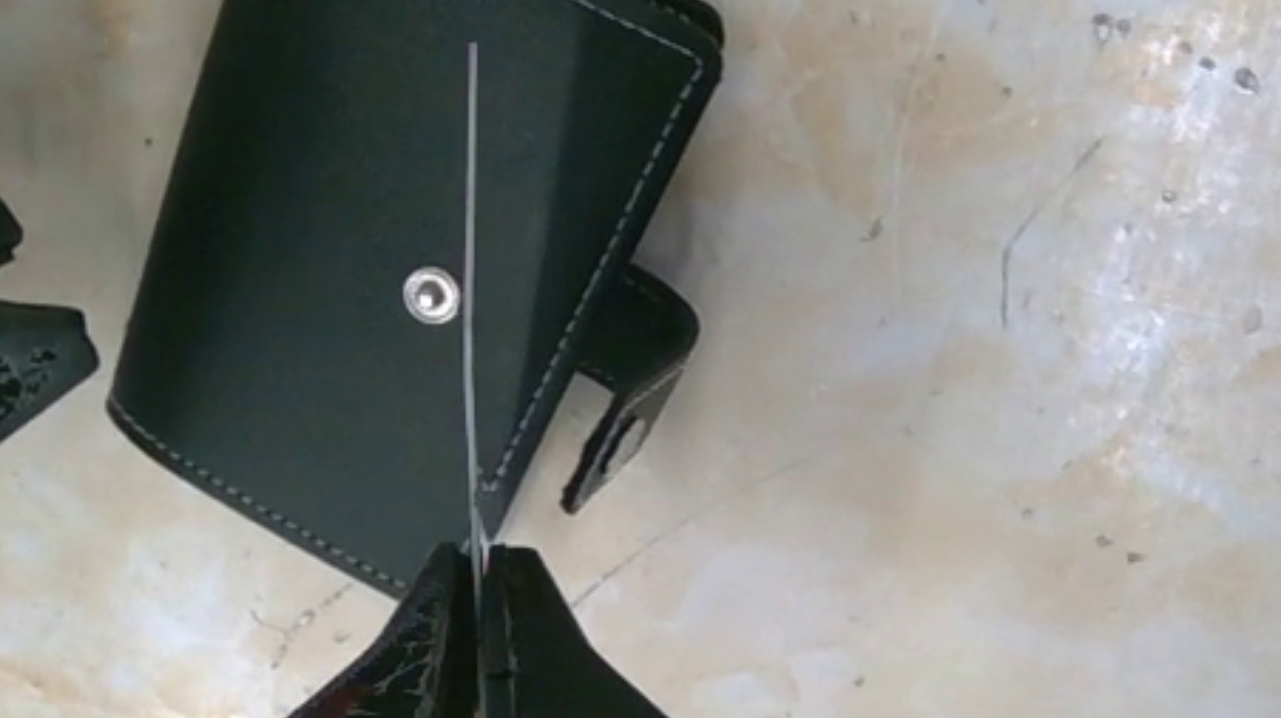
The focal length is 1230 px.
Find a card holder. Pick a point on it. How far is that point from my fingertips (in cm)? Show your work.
Where the fingertips would meet: pixel (490, 564), depth ≈ 14.9 cm
Card holder: pixel (293, 350), depth ≈ 19.9 cm
Ahead = object depth - fingertip depth = 19.9 - 14.9 = 5.0 cm
Right of the fingertips ≈ -3.3 cm
Down from the fingertips ≈ -2.8 cm
Total distance = sqrt(ahead^2 + right^2 + down^2) = sqrt(5.0^2 + (-3.3)^2 + (-2.8)^2) = 6.6 cm
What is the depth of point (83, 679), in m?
0.27
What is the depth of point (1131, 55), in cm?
17.5
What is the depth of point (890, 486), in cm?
20.6
